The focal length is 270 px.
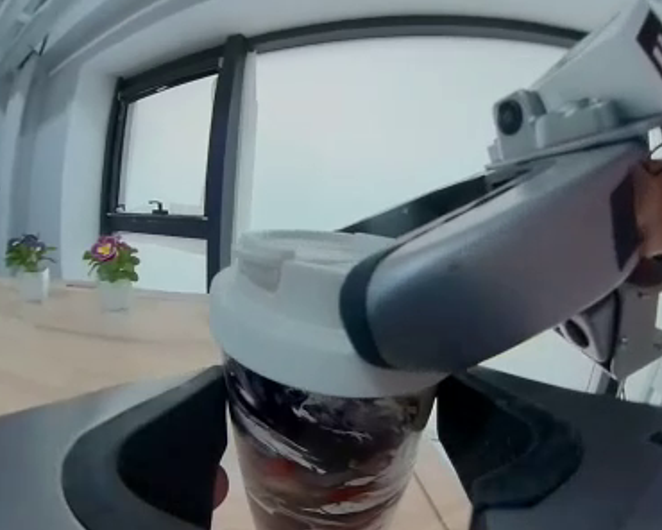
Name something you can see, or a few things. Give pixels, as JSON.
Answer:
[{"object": "cup", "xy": [324, 504]}]

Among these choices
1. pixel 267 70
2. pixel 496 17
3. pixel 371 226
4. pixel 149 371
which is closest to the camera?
pixel 371 226

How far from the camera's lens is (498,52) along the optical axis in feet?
2.528

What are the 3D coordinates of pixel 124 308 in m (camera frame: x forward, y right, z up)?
(0.484, -0.429, -0.100)

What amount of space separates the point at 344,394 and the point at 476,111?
3.663 ft

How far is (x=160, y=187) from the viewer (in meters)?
1.298

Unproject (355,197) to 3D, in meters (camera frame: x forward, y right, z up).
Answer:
(1.024, 0.095, 0.261)

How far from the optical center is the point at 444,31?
2.594 feet

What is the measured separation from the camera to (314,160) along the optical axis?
1048mm

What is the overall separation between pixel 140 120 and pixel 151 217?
0.628 metres

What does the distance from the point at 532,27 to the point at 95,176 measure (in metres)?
2.328

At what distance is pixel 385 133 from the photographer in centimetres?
95.3

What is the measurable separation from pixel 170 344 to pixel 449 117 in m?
1.088

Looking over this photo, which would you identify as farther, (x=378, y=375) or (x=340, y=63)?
(x=340, y=63)

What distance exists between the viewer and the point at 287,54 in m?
1.006

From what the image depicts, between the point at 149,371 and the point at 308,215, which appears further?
the point at 308,215

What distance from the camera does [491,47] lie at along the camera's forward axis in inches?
30.45

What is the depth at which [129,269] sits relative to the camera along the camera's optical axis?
471mm
